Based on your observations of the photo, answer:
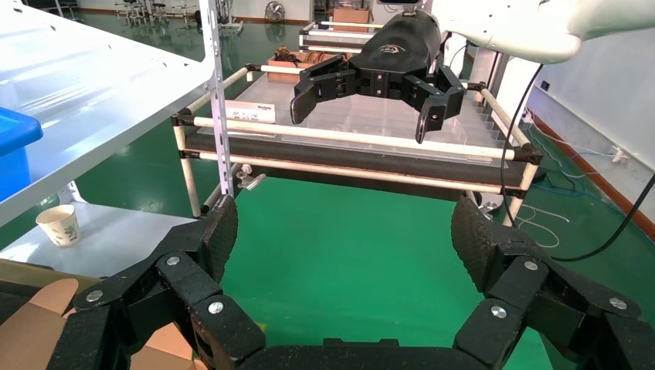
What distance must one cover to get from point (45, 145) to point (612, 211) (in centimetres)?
261.4

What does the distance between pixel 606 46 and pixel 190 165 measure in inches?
106.23

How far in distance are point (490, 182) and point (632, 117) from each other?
1737mm

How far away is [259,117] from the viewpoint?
1.165m

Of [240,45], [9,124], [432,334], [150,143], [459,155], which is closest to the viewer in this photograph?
[9,124]

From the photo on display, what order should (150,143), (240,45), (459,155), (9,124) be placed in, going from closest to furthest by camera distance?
(9,124) < (459,155) < (150,143) < (240,45)

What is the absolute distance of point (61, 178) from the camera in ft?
1.219

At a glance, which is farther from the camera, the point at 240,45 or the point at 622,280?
the point at 240,45

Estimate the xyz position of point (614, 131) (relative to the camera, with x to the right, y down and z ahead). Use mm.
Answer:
(1792, -362, 2085)

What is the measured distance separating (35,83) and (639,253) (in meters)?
2.441

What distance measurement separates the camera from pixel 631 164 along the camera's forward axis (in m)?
1.937

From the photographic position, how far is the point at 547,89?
9.216 feet

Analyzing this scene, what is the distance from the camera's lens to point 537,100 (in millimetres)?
2926

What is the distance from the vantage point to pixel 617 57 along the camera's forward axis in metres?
2.106

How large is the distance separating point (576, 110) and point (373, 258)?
2603 mm

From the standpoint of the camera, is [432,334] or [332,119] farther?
[332,119]

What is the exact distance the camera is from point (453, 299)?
1.826 ft

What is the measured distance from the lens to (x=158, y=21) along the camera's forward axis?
4727 mm

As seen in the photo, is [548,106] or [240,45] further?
[240,45]

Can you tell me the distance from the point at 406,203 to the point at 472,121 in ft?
2.126

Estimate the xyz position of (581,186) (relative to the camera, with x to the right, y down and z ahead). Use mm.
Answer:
(1682, -15, 2214)

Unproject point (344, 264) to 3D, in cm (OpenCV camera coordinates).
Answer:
(3.0, 13.7, 61.3)

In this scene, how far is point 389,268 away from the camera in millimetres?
608
